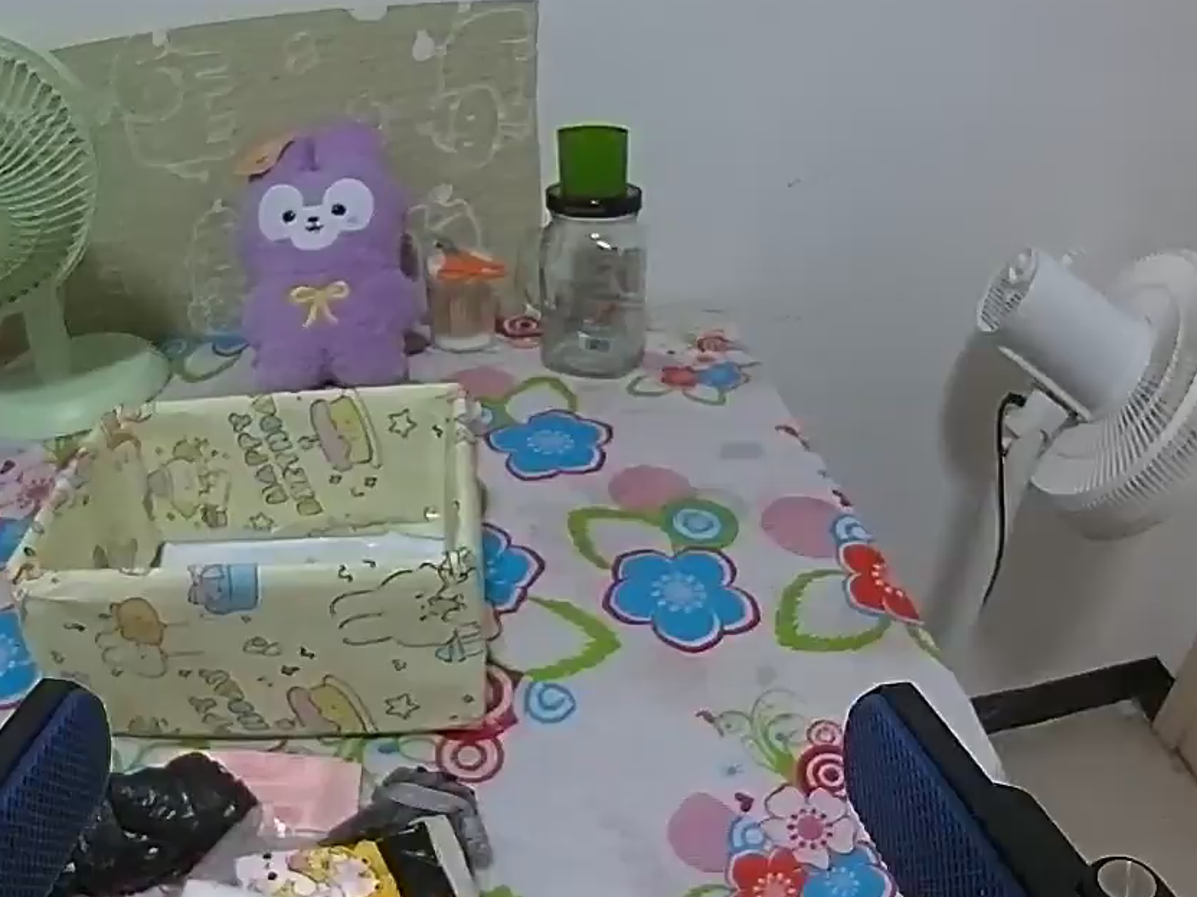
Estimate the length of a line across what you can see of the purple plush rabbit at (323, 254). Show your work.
True size ~ 12.5 cm
Edges: (242, 260), (400, 250)
Size in pixels = sqrt((400 - 242)**2 + (260 - 250)**2) = 158 px
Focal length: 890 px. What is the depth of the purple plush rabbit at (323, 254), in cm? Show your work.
Depth = focal length * true size / size in pixels = 890 * 12.5 / 158 = 70.4 cm
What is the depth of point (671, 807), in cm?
33.2
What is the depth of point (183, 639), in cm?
33.6
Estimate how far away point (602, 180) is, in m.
0.61
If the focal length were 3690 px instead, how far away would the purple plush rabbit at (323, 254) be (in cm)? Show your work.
Depth = focal length * true size / size in pixels = 3690 * 12.5 / 158 = 291.9 cm
